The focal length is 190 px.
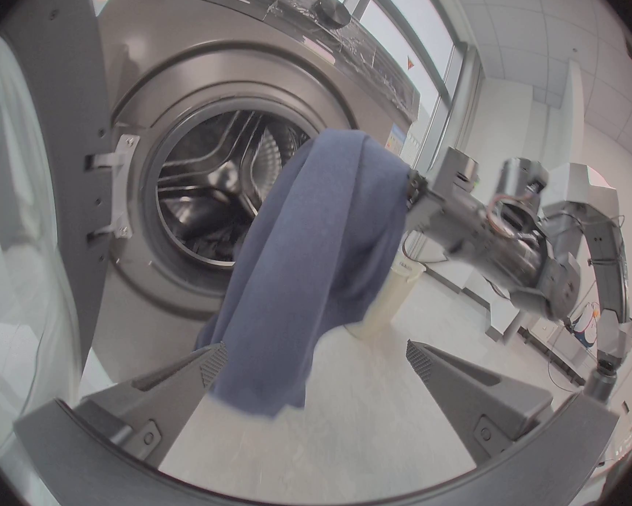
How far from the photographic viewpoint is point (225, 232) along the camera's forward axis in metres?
0.433

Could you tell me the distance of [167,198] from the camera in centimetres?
41.6

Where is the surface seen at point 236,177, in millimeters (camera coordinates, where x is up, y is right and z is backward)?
(211, -223, -486)

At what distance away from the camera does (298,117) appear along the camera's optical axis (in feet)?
0.778

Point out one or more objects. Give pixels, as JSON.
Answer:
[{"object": "garment", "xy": [314, 261]}]

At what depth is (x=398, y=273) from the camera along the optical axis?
0.643 metres

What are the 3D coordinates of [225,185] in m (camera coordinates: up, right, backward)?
(0.187, -0.253, -0.479)

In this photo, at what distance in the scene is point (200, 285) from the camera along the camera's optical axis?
11.20 inches

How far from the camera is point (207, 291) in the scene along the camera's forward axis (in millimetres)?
296

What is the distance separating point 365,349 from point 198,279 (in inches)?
27.95

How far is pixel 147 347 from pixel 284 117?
0.470 metres

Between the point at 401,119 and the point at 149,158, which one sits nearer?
the point at 149,158

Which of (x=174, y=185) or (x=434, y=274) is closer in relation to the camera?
(x=174, y=185)

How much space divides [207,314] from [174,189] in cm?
34.5

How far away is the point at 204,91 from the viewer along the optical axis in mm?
162

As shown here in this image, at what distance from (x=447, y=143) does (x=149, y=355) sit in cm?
260.2

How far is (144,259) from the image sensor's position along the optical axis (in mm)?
215

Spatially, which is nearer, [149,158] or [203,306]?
[149,158]
